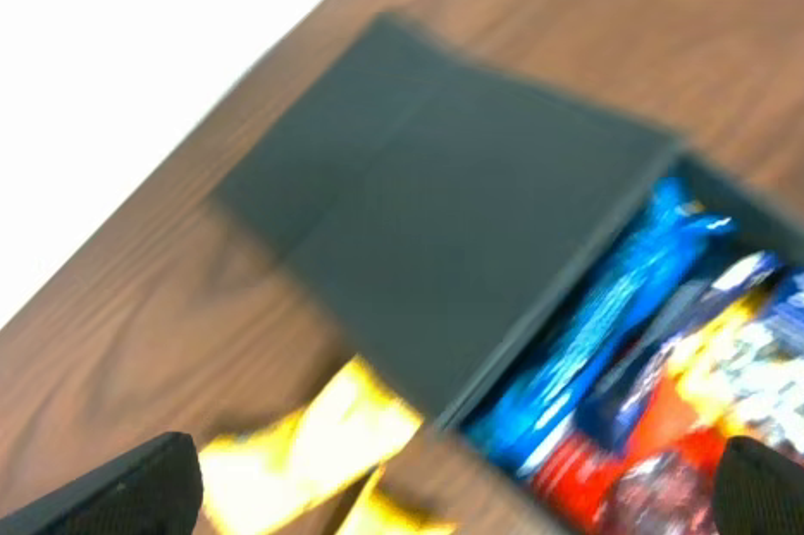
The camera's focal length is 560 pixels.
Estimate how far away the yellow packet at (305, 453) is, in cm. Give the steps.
Actual size ≈ 5.7 cm
Edges: (284, 418), (330, 494)
Apparent size = √((330 - 284)² + (494 - 418)²) = 89 px
Distance = focal length · actual size / apparent size = 560 · 5.7 / 89 = 35.9 cm
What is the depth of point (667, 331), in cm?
28.3
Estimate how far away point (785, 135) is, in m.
0.37
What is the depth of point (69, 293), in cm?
40.4
